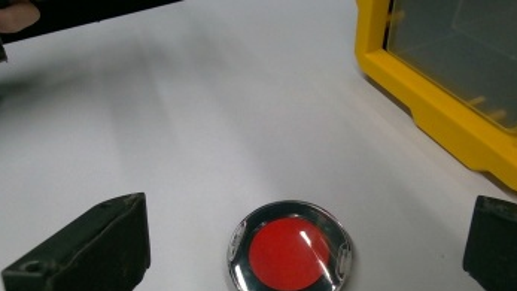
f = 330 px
Question: Is the width of the red disc @ (288, 254) above 0.02 m? Return a boolean.
Answer: true

Question: Please determine how far apart the yellow organizer @ (481, 61) and the red disc @ (288, 254) are.
Answer: Somewhere around 0.151 m.

